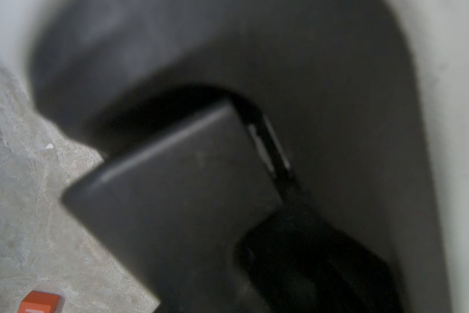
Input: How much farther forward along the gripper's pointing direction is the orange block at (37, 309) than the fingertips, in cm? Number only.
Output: 6.9
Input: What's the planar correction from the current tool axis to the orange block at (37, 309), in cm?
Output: left: 27.0; down: 16.9
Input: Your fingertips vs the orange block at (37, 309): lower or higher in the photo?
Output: higher
